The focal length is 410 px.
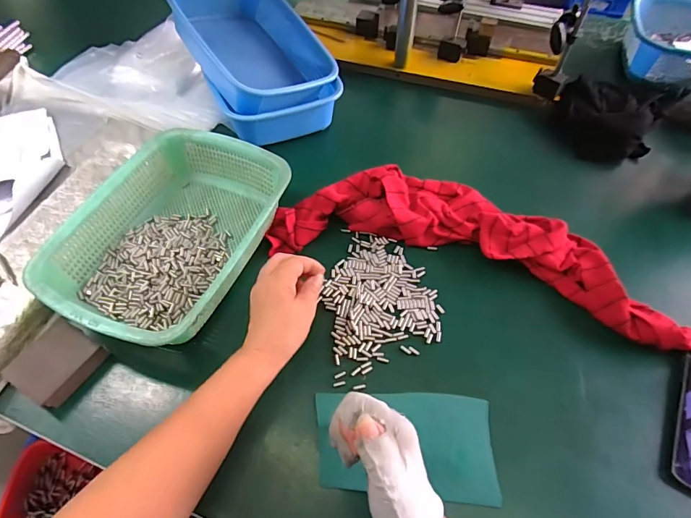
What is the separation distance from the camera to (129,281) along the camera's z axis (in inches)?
19.43

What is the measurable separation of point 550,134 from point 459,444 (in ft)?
1.831

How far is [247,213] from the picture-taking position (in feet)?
1.915

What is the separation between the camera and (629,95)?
0.698m

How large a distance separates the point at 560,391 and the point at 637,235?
321 mm

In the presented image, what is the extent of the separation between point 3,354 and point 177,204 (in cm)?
27.4

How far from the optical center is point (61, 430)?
1.371 feet

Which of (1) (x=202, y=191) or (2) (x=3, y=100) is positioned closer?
(1) (x=202, y=191)

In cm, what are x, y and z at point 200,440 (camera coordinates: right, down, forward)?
(-12.6, 15.7, 34.7)

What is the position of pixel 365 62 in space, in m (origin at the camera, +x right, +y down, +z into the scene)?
(0.040, -0.403, 0.834)

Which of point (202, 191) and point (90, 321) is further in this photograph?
point (202, 191)

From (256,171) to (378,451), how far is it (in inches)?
16.48

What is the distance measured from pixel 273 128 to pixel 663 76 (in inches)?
28.12

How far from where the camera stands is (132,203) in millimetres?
555

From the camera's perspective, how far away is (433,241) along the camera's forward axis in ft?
1.856

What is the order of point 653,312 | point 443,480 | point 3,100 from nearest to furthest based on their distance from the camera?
point 443,480, point 653,312, point 3,100

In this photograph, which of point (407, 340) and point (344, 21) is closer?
point (407, 340)

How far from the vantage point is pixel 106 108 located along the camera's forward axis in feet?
2.330

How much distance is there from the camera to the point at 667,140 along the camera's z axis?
0.734 metres

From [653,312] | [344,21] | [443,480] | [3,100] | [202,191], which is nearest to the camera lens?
[443,480]

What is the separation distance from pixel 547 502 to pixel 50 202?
69.4 cm

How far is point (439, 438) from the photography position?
0.418 meters

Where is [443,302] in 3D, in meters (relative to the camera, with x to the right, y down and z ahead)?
(0.122, 0.054, 0.515)
